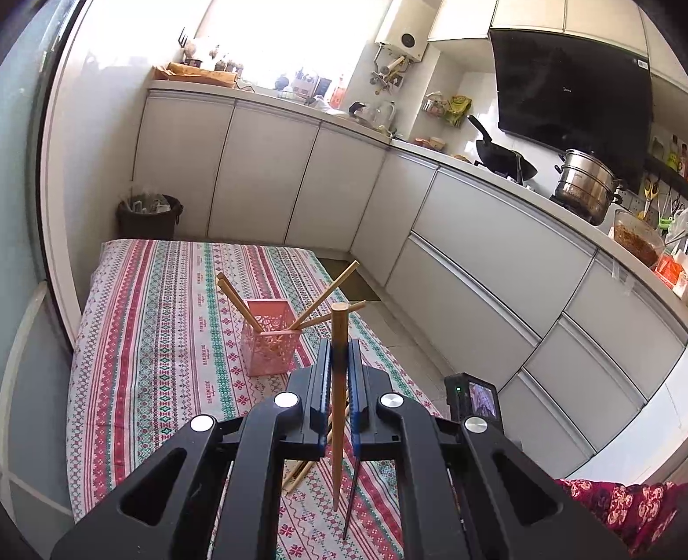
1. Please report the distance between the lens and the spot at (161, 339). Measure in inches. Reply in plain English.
Looking through the camera, the spot at (161, 339) is about 14.5 in away.
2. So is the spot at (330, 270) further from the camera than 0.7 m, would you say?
yes
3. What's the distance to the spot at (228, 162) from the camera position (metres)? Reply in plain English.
The spot at (228, 162) appears at a camera distance of 1.021 m.
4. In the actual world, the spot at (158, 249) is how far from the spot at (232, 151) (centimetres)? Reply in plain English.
The distance of the spot at (158, 249) from the spot at (232, 151) is about 65.6 cm.
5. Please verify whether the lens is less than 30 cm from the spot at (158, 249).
no
